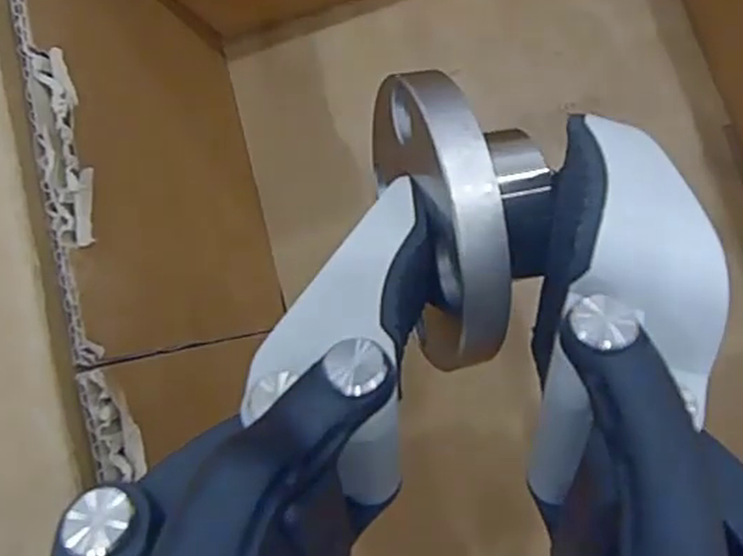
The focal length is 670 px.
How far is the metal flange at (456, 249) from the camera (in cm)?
12.0
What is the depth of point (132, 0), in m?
0.239
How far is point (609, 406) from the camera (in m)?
0.080
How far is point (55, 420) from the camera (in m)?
0.157
